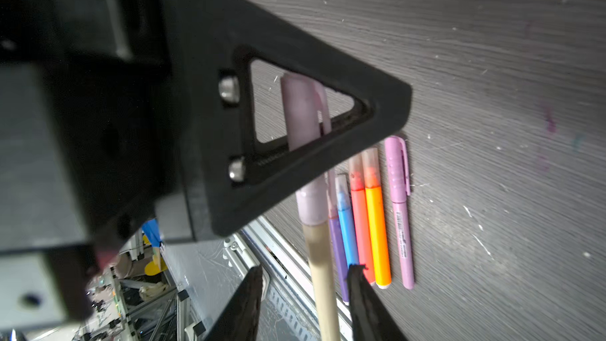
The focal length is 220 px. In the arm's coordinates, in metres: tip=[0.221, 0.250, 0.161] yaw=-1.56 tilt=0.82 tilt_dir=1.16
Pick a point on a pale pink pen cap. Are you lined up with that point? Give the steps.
Pale pink pen cap: at (300, 109)
Where the gripper would land, going straight down: (313, 269)
Gap right in the image ≈ 0.003 m
Gap up in the image ≈ 0.065 m
Image right, in the arm's axes = (cos(yaw), sin(yaw)) = (cos(-1.56), sin(-1.56)) = (0.011, -1.000)
Image up, in the arm's axes = (-sin(yaw), cos(yaw)) = (1.000, 0.011)
Move = gap right × image right + gap up × image up = 0.003 × (0.011, -1.000) + 0.065 × (1.000, 0.011) = (0.065, -0.002) m
New position = tip + move = (0.221, 0.250) + (0.065, -0.002) = (0.286, 0.248) m
Distance to move = √(0.065² + (-0.002)²) = 0.065 m
Lined up (within 0.02 m)? 0.065 ≥ 0.02, so no
